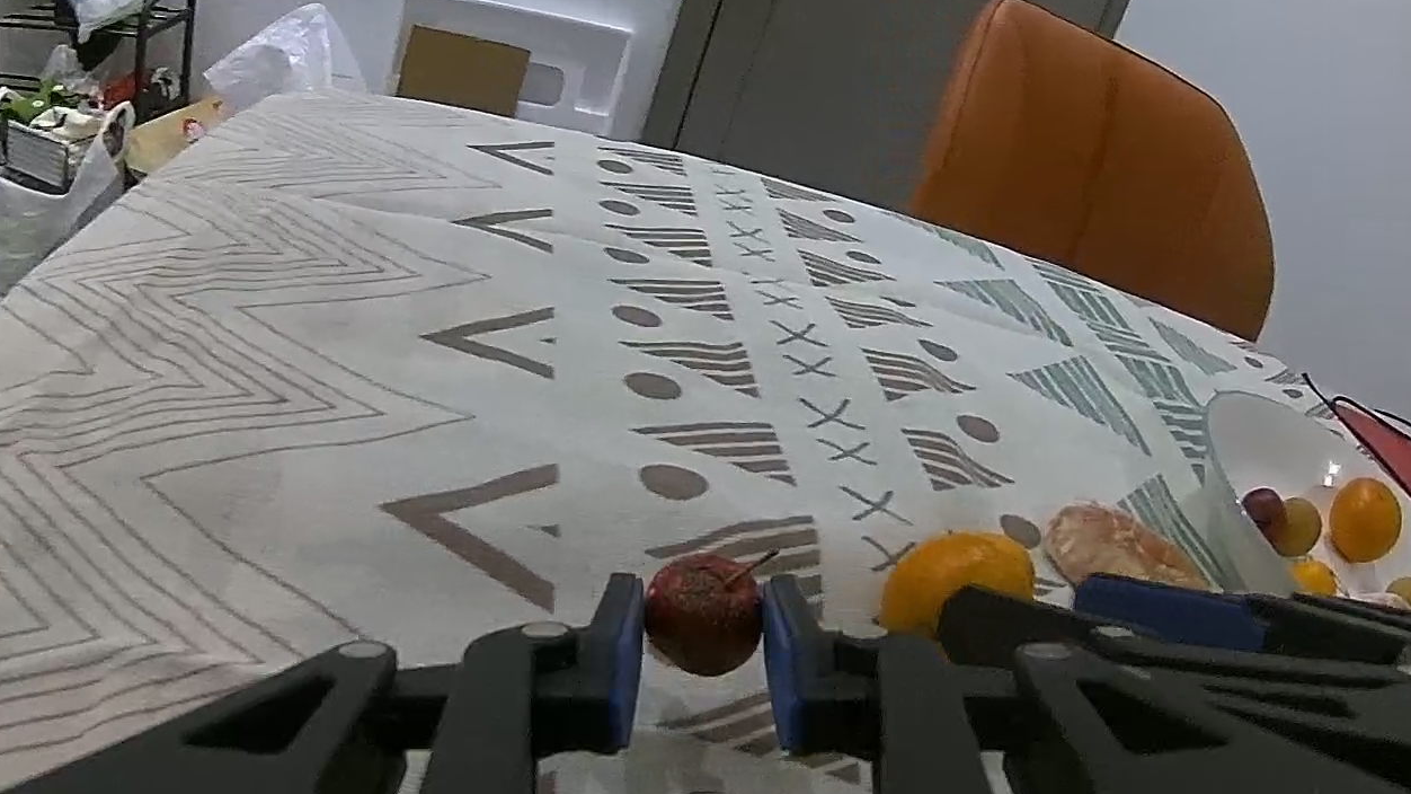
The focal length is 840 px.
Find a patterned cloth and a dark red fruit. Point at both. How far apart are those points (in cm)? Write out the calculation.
Patterned cloth: pixel (400, 372), depth ≈ 23.6 cm
Dark red fruit: pixel (701, 617), depth ≈ 14.0 cm
Difference in the image plane ≈ 10.0 cm
Depth difference = 23.6 − 14.0 = 9.6 cm
Total distance = √(difference in the image plane² + depth difference²) = √(10.0² + 9.6²) = 13.9 cm
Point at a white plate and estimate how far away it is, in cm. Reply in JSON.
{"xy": [1265, 443], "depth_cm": 34.5}
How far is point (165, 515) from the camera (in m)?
0.166
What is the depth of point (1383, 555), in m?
0.316
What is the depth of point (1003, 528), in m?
0.264
